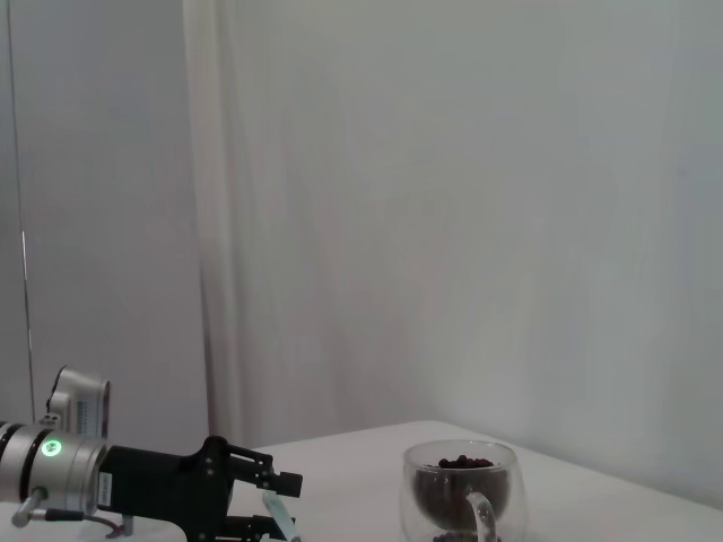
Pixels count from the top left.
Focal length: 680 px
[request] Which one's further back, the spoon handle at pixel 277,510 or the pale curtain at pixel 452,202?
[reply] The pale curtain.
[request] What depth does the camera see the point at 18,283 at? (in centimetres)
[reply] Approximately 134.6 centimetres.
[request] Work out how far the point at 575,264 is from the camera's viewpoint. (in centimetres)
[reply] Approximately 70.1 centimetres.
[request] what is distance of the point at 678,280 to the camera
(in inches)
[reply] Approximately 23.8 inches.
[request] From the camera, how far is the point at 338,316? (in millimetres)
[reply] Approximately 1139 millimetres.
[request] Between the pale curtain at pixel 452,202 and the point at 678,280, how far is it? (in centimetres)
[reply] Approximately 31.6 centimetres.
